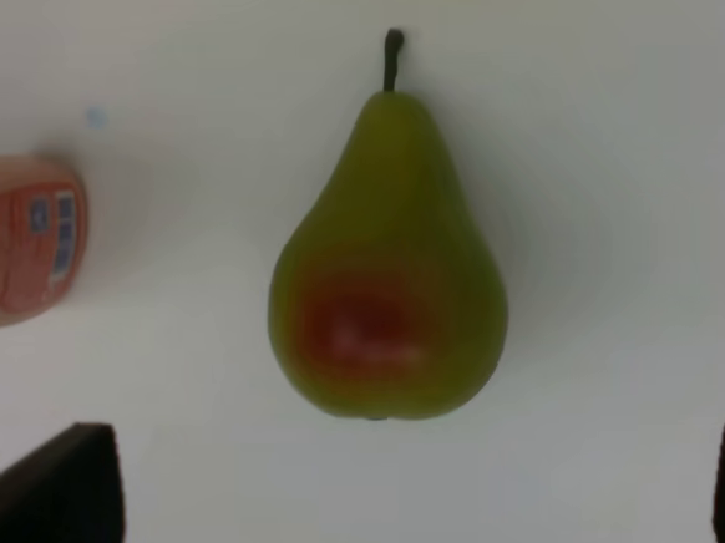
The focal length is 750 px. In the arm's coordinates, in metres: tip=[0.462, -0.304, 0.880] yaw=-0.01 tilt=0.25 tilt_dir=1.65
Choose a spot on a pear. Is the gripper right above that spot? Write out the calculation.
Pear: pixel (386, 278)
Where the gripper would land: (422, 341)
Offset right in the image ≈ -0.010 m
Offset up in the image ≈ 0.017 m
Image right, in the arm's axes = (cos(yaw), sin(yaw)) = (cos(-0.01), sin(-0.01)) = (1.000, -0.010)
Image up, in the arm's axes = (-sin(yaw), cos(yaw)) = (0.010, 1.000)
Move = offset right × image right + offset up × image up = -0.010 × (1.000, -0.010) + 0.017 × (0.010, 1.000) = (-0.010, 0.017) m
New position = tip + move = (0.462, -0.304) + (-0.010, 0.017) = (0.452, -0.287) m
Distance to move = √((-0.010)² + 0.017²) = 0.01972 m
Lined up (within 0.02 m)? 0.01972 < 0.02, so yes
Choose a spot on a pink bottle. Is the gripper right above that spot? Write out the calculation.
Pink bottle: pixel (39, 239)
Where the gripper would land: (422, 341)
Offset right in the image ≈ -0.120 m
Offset up in the image ≈ 0.024 m
Image right, in the arm's axes = (cos(yaw), sin(yaw)) = (cos(-0.01), sin(-0.01)) = (1.000, -0.010)
Image up, in the arm's axes = (-sin(yaw), cos(yaw)) = (0.010, 1.000)
Move = offset right × image right + offset up × image up = -0.120 × (1.000, -0.010) + 0.024 × (0.010, 1.000) = (-0.120, 0.025) m
New position = tip + move = (0.462, -0.304) + (-0.120, 0.025) = (0.342, -0.279) m
Distance to move = √((-0.120)² + 0.025²) = 0.123 m
Lined up (within 0.02 m)? 0.123 ≥ 0.02, so no
